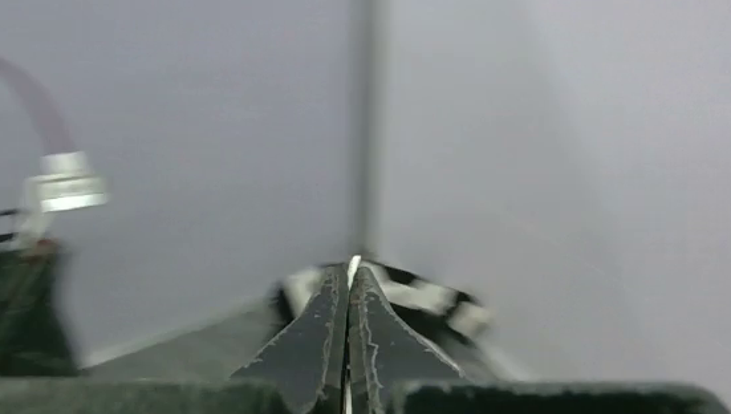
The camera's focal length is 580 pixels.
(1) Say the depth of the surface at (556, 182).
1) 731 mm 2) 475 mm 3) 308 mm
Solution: 1
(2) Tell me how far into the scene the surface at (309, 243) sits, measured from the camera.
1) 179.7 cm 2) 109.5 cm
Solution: 2
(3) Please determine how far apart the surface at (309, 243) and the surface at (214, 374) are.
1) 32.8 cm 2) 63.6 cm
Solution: 1
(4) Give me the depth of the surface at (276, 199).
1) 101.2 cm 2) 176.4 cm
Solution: 1
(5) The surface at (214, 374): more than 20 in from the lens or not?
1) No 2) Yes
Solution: 2
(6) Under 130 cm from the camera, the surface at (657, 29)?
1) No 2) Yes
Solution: 2
